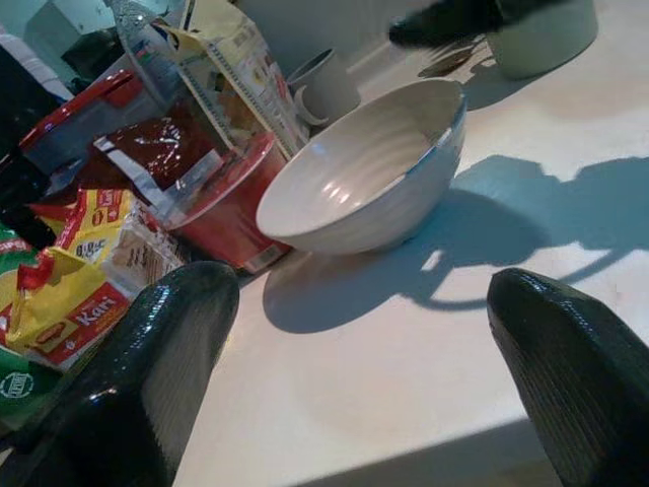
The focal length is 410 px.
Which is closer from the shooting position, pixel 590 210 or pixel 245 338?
pixel 590 210

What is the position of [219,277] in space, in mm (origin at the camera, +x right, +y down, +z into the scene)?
(-24, 8, 92)

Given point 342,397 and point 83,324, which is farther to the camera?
point 83,324

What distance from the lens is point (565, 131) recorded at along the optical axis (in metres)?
0.28

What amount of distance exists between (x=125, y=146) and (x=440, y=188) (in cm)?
32.2

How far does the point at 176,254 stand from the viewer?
0.36 meters

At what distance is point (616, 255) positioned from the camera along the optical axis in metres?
0.19

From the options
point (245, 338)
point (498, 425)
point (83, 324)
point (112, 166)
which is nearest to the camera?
point (498, 425)

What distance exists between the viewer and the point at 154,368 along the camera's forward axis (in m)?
0.06

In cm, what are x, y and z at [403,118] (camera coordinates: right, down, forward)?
(6.0, -10.1, 33.0)

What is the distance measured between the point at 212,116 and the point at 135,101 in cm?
10.0

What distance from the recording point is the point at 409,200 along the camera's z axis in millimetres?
236

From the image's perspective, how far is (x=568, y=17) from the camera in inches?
12.87

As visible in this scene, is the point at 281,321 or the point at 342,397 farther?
the point at 281,321

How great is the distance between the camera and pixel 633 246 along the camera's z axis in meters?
0.19

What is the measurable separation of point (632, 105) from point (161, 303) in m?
0.30

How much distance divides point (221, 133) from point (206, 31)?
0.12m

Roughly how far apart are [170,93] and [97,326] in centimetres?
35.9

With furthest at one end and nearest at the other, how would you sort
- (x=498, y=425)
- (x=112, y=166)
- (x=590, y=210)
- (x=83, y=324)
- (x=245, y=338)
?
(x=112, y=166) > (x=245, y=338) > (x=83, y=324) > (x=590, y=210) > (x=498, y=425)

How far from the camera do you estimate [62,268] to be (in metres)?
0.27

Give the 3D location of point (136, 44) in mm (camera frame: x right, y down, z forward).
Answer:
(-243, -253, 518)

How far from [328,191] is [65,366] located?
0.23 meters

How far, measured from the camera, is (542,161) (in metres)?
0.27
